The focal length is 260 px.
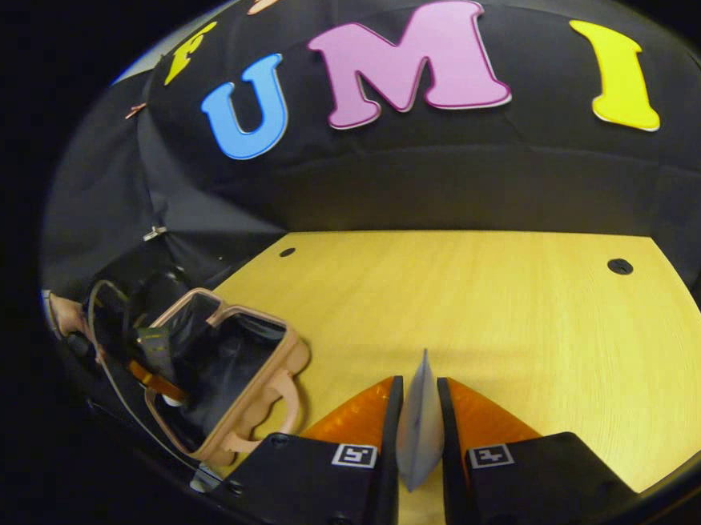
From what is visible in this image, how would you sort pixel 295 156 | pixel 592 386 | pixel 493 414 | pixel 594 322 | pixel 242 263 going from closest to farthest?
pixel 493 414, pixel 592 386, pixel 594 322, pixel 295 156, pixel 242 263

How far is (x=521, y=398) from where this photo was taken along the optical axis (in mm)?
197

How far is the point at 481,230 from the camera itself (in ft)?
1.745

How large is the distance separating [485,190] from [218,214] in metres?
0.879

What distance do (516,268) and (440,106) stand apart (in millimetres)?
371

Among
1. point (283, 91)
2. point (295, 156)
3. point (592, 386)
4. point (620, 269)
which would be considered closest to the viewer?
point (592, 386)

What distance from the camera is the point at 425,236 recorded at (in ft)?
1.940

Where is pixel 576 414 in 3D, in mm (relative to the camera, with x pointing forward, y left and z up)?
(141, -222, -190)

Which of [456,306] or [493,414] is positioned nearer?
[493,414]

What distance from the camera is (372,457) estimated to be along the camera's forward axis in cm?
6.1

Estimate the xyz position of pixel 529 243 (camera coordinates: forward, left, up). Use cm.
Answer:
(43.1, -36.5, 4.8)

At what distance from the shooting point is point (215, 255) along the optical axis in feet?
2.992

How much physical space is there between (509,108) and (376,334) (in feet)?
1.628

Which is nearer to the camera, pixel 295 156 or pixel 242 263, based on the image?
pixel 295 156

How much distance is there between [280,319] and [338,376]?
130mm

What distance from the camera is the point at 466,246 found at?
0.498 m

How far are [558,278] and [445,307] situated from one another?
20.9 centimetres

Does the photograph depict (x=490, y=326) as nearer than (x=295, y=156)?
Yes

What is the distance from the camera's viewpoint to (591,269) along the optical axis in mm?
300

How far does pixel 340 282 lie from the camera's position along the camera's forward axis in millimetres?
548

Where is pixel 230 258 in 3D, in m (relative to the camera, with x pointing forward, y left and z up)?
(0.938, 0.483, 0.022)

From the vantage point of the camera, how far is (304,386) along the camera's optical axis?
335 mm

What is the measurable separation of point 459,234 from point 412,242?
113mm
